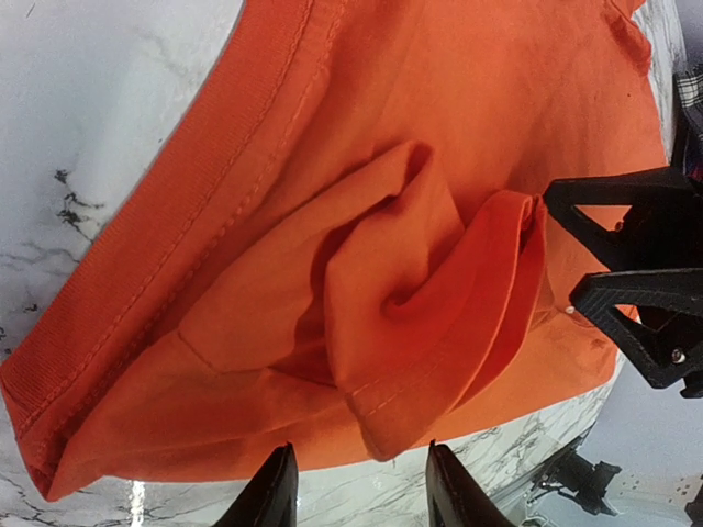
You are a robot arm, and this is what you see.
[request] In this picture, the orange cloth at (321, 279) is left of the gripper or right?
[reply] left
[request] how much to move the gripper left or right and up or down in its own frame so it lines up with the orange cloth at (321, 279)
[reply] 11 mm left and 44 mm up
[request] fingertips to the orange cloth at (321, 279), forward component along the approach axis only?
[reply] 27 mm
